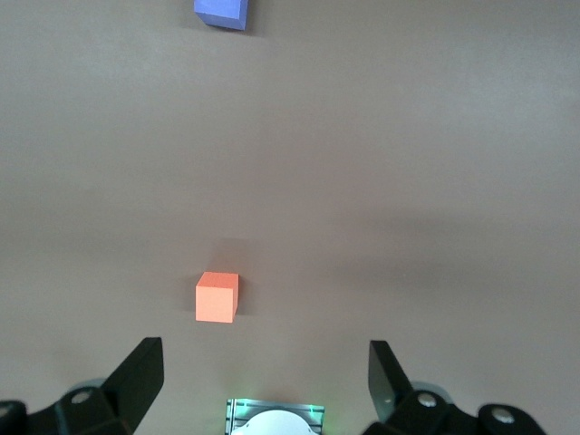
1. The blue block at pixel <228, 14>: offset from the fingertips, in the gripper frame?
In the gripper's frame, the offset from the fingertips to the blue block at pixel <228, 14> is 6.9 cm left, 29.0 cm up and 32.4 cm forward.
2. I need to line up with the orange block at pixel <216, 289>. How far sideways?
Laterally, the orange block at pixel <216, 289> lies away from the gripper tips by 10.8 cm left.
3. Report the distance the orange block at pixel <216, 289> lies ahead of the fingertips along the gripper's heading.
The forward distance from the fingertips along the gripper's pointing direction to the orange block at pixel <216, 289> is 39.1 cm.
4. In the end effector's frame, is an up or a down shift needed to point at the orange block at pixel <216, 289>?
In the gripper's frame, pointing straight at the orange block at pixel <216, 289> requires the gripper to move down.
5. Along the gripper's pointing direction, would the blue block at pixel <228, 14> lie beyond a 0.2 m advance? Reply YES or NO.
YES
